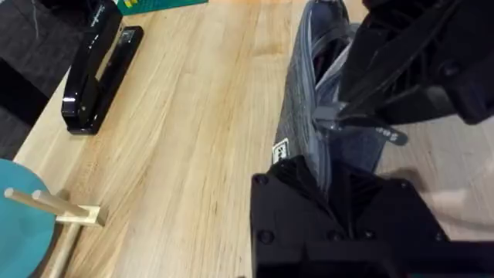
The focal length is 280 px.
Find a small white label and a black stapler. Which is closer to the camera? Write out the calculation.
Small white label: pixel (280, 147), depth: about 21.2 cm
Black stapler: pixel (110, 42), depth: about 36.3 cm
Compare the depths: 21.2 < 36.3
Answer: small white label
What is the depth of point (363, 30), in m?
0.160
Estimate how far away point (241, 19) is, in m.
0.400
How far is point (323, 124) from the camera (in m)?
0.179
